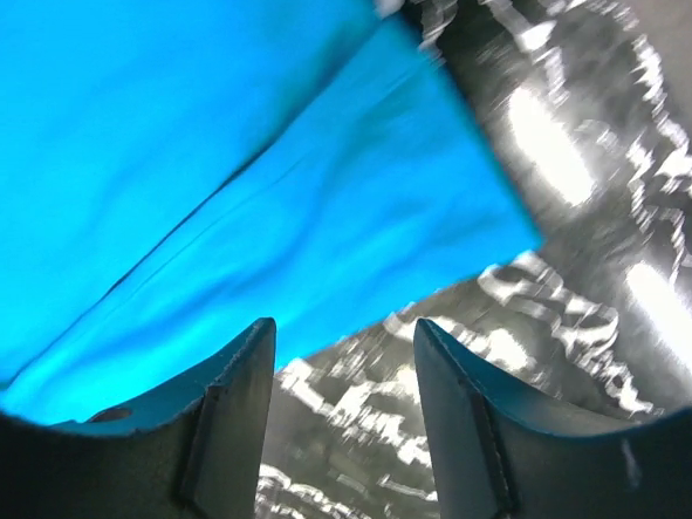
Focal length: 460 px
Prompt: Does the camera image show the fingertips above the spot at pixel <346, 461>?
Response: yes

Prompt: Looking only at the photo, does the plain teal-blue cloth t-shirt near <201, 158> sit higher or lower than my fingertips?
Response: higher

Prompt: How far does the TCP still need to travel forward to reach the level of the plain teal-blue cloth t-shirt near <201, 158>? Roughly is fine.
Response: approximately 3 inches

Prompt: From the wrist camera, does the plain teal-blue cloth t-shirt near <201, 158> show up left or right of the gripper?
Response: left

